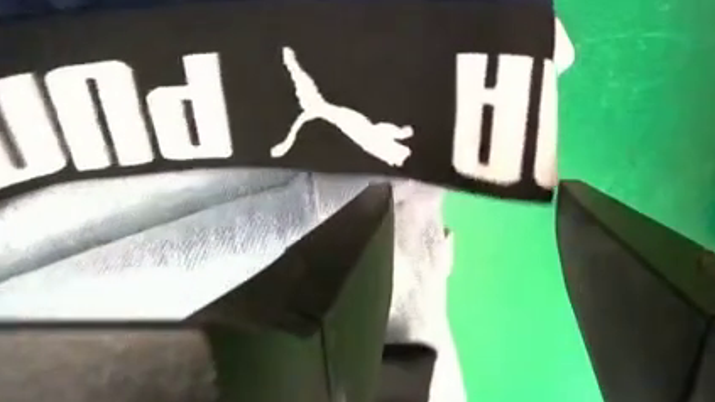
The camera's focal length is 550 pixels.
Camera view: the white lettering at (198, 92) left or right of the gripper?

left

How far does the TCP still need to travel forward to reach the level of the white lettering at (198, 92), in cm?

3.6

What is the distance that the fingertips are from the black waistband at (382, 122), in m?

0.047

